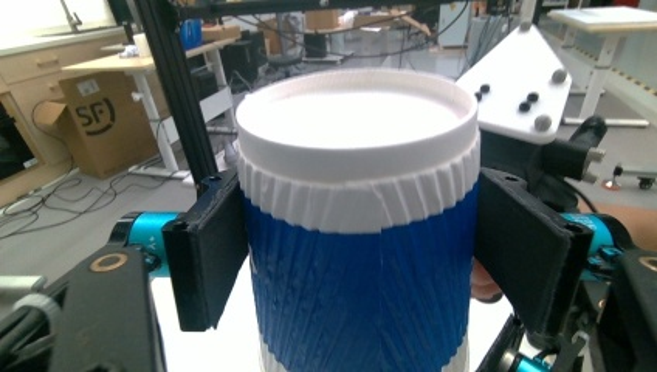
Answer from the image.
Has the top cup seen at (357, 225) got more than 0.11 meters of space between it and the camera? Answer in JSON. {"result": false}
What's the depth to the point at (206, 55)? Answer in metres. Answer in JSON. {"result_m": 2.48}
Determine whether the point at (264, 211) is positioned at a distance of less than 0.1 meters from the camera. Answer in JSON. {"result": true}
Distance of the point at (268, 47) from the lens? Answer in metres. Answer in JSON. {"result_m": 3.63}
